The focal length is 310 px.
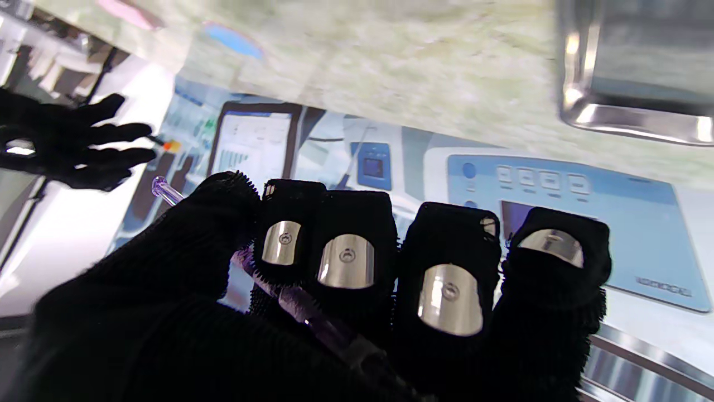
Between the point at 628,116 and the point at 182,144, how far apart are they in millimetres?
1162

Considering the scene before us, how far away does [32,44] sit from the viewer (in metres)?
1.643

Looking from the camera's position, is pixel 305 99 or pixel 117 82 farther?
pixel 117 82

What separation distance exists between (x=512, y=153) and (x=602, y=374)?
0.342 meters

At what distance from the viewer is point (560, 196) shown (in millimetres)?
474

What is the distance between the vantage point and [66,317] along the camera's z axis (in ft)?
0.170

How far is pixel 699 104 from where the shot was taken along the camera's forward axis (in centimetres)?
20.6

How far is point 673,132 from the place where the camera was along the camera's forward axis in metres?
0.241

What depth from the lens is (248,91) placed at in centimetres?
79.4

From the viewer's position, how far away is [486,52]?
0.259m

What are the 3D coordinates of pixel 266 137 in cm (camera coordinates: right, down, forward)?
(-24.1, -17.9, 84.6)

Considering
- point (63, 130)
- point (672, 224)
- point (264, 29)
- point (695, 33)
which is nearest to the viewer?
point (695, 33)

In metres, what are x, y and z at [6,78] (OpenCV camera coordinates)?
(-2.305, -0.813, 1.964)

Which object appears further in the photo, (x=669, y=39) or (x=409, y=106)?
(x=409, y=106)

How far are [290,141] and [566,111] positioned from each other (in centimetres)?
63.8

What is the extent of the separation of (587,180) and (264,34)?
509 mm

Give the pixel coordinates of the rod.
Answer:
(303, 304)

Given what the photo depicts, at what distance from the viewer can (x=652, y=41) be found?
16.4 centimetres
